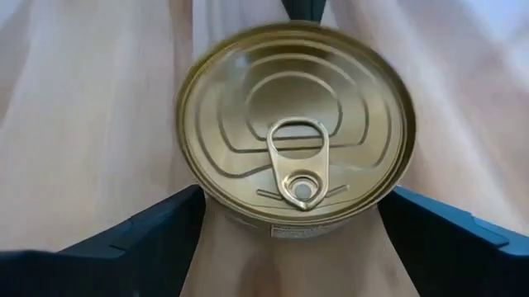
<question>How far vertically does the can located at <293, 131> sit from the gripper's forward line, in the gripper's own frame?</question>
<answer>The can located at <293, 131> is 2.9 centimeters up.</answer>
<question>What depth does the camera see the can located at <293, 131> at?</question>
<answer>Maybe 9.0 centimeters.</answer>
